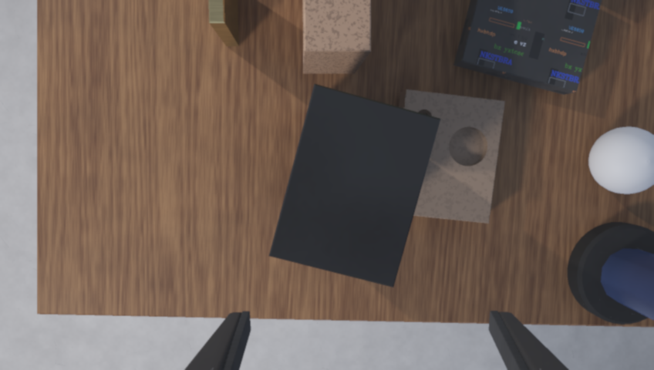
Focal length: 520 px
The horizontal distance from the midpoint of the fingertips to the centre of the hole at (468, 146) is 131 mm.
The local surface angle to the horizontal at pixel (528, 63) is 0 degrees.
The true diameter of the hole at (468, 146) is 33 mm.
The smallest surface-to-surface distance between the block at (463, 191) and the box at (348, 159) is 12 mm.
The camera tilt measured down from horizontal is 85 degrees.
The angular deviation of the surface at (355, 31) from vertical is 90 degrees.
